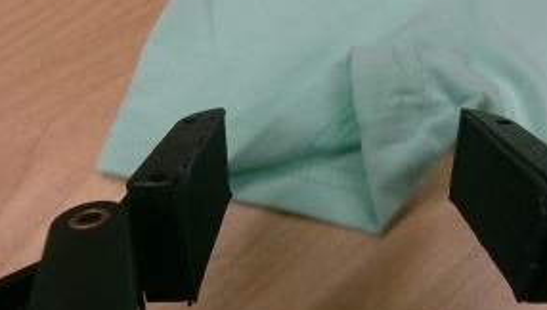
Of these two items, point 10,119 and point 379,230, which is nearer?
point 379,230

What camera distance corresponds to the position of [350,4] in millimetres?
145

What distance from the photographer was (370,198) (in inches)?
4.60

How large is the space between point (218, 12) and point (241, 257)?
8.7cm

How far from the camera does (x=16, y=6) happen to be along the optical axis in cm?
16.0

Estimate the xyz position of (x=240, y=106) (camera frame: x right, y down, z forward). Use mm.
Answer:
(-9, -14, 120)

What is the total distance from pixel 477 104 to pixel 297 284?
6.7 centimetres

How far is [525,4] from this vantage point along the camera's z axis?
0.451 ft

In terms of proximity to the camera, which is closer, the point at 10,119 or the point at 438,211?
the point at 438,211

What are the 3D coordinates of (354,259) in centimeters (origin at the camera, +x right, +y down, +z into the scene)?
(2.3, 2.9, 11.5)

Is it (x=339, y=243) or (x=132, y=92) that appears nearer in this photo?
(x=339, y=243)

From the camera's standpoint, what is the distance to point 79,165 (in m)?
0.134

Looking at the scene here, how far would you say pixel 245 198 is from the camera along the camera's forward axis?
124 millimetres

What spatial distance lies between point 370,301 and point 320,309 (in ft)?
0.044

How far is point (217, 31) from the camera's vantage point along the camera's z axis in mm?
147

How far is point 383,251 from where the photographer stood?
0.377 feet

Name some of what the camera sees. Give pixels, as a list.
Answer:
- folded sleeve hem (362, 154)

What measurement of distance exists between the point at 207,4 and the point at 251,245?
0.290ft
